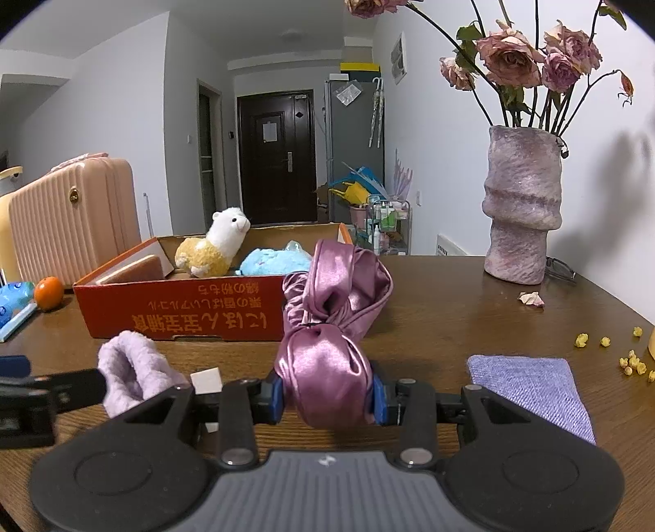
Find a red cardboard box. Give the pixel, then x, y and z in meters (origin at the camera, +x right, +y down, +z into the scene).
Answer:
(184,314), at (-0.141, 0.019, 0.274)

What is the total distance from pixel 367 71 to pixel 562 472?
3.23 m

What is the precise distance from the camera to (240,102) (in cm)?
383.1

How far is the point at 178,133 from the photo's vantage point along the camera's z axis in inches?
93.34

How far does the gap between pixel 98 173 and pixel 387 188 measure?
8.140ft

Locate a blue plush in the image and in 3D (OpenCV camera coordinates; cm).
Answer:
[274,262], at (-5.3, -3.3, 29.8)

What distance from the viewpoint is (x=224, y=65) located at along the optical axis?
10.501ft

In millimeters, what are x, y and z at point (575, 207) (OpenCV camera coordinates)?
(504, -179, 449)

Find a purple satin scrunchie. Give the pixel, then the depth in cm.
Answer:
[331, 323], 14.0 cm

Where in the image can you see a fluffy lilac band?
(131, 368)

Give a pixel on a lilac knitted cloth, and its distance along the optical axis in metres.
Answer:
(531, 388), 0.157 metres

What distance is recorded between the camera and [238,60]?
3.29 meters

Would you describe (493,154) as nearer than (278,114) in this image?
Yes

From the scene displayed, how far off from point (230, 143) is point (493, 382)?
4572 mm

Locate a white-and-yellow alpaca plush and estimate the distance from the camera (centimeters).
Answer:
(214, 248), 40.8 centimeters

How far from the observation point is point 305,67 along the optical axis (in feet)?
11.72

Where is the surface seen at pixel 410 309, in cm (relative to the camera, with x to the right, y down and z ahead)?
(9.5, 1.7, 34.5)

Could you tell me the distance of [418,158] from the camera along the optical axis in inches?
63.92

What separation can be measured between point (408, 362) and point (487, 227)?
0.85m

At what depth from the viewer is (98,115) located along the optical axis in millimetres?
1928

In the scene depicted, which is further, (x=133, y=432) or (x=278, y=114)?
(x=278, y=114)

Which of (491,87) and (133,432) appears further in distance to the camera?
(491,87)

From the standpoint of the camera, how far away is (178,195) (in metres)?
2.55
